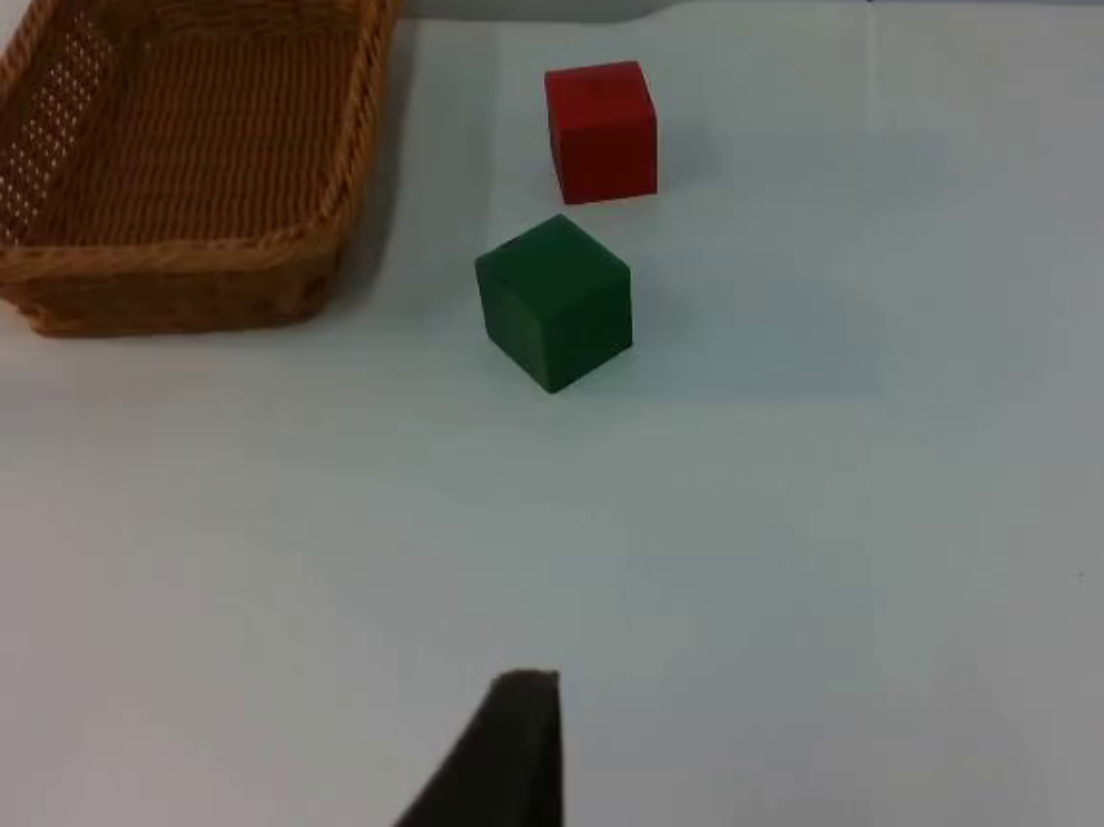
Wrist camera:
The true width of the red cube @ [600, 106] is 2.0 in.
In the depth comparison of the green cube @ [554, 287] and the wicker basket @ [193, 86], the closer one is the green cube.
The depth of the red cube @ [600, 106] is 22.8 in.
